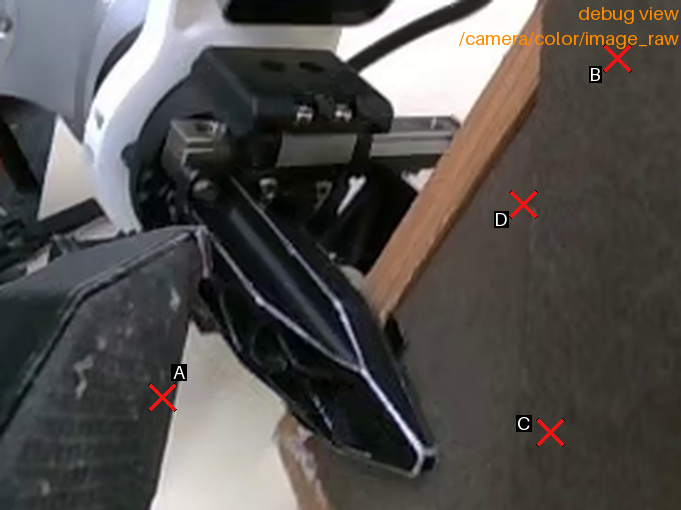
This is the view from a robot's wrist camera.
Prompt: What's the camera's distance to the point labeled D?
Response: 15.4 cm

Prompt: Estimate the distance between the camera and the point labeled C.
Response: 13.6 cm

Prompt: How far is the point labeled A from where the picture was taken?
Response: 9.4 cm

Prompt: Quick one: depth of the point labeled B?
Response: 11.9 cm

